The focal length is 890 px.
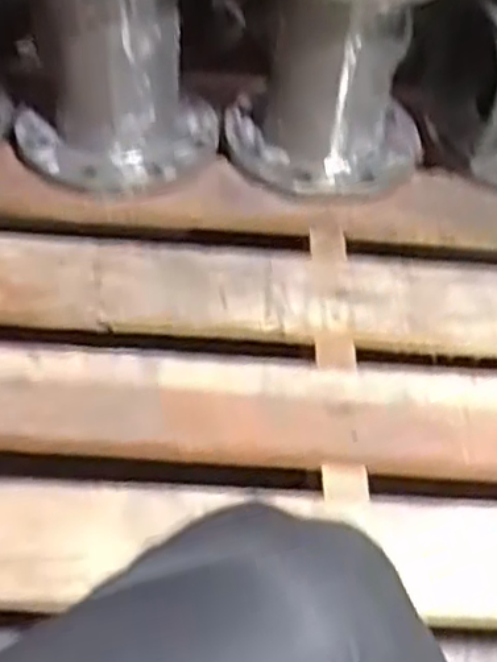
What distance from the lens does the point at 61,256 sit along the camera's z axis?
2.856ft

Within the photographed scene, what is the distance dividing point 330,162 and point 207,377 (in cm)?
29.4

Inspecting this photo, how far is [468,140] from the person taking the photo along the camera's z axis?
0.918 meters

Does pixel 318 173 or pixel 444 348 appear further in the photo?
pixel 318 173

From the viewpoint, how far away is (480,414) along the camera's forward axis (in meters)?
0.749

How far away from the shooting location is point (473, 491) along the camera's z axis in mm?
718

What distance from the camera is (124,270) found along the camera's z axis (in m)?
0.867

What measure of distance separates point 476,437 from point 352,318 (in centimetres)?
16.7

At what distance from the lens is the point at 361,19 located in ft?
2.693

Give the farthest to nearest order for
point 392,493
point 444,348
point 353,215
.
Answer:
1. point 353,215
2. point 444,348
3. point 392,493

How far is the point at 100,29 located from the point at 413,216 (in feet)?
1.164

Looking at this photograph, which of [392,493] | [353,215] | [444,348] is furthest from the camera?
[353,215]

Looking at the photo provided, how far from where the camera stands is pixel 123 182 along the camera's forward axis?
939 mm

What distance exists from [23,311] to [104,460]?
189mm

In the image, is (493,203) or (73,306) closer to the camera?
(73,306)

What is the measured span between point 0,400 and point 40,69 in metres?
0.496

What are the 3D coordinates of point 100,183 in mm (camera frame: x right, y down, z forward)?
(-154, -154, 940)

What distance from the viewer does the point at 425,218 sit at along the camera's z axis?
0.916 metres

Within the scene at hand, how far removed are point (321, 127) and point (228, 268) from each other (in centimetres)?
21.6

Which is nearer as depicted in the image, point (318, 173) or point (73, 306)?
point (73, 306)

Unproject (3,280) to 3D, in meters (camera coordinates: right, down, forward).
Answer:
(-0.233, -0.048, 0.855)

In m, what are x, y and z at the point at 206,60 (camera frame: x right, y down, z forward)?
(-0.053, -0.340, 1.126)

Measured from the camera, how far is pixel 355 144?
94.4 cm
